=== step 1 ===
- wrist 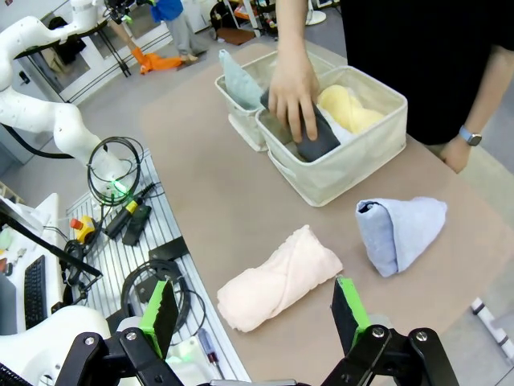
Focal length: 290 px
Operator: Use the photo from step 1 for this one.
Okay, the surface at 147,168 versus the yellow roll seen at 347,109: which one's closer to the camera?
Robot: the yellow roll seen at 347,109
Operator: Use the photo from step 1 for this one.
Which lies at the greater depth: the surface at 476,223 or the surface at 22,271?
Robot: the surface at 22,271
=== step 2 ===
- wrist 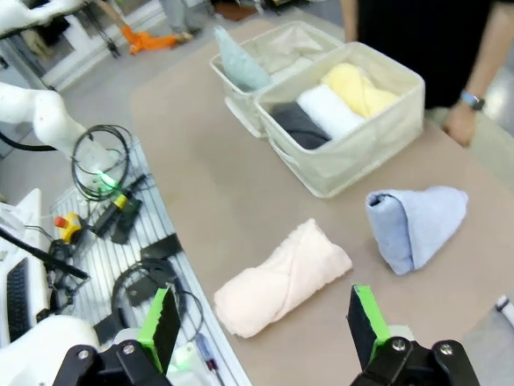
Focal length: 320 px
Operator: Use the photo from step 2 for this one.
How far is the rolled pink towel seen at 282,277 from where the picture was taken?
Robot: 47cm
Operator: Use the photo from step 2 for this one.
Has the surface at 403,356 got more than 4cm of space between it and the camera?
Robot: yes
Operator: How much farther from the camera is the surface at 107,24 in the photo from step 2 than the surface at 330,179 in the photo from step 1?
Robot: 294cm
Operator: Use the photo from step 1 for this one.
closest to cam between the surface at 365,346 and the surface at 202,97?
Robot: the surface at 365,346
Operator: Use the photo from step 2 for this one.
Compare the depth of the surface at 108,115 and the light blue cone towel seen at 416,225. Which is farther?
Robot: the surface at 108,115
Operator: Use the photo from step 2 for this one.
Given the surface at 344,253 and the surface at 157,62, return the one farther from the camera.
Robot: the surface at 157,62
